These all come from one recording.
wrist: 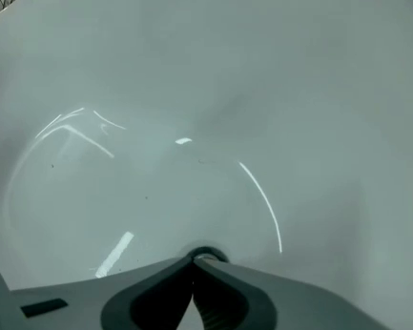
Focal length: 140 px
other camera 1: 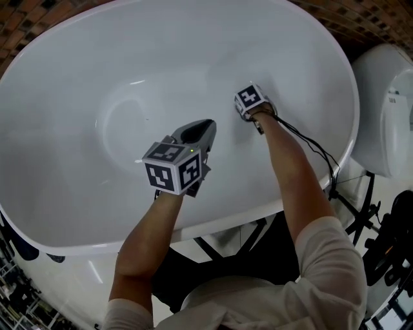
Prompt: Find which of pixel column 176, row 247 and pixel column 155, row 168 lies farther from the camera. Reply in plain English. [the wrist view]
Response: It's pixel column 155, row 168.

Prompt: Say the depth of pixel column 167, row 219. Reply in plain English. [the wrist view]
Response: Close to 0.218 m.

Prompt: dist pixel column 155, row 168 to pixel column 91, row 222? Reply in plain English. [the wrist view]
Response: About 0.173 m apart.

